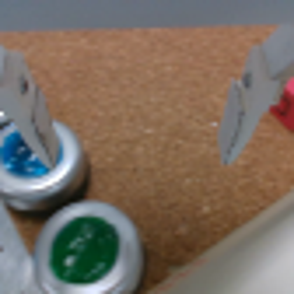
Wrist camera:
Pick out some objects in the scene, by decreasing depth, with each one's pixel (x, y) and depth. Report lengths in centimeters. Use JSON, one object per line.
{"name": "silver jar with blue center", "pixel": [26, 183], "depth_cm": 24.6}
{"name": "silver jar with green center", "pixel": [89, 246], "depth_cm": 21.9}

